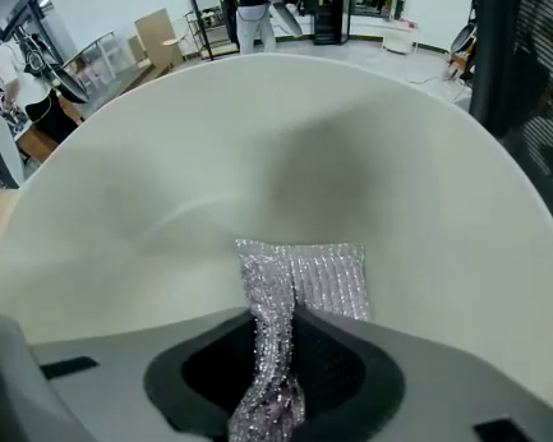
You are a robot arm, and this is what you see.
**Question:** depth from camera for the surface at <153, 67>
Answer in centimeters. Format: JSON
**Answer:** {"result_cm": 246.2}

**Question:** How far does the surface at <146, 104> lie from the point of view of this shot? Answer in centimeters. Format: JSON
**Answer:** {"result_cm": 10.9}

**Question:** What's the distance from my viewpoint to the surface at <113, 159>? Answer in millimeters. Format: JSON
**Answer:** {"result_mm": 118}

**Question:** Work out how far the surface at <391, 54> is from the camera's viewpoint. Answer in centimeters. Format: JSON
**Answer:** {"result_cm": 202.7}

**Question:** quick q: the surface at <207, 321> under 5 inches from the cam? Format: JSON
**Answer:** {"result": true}

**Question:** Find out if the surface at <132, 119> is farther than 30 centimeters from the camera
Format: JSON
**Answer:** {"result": false}

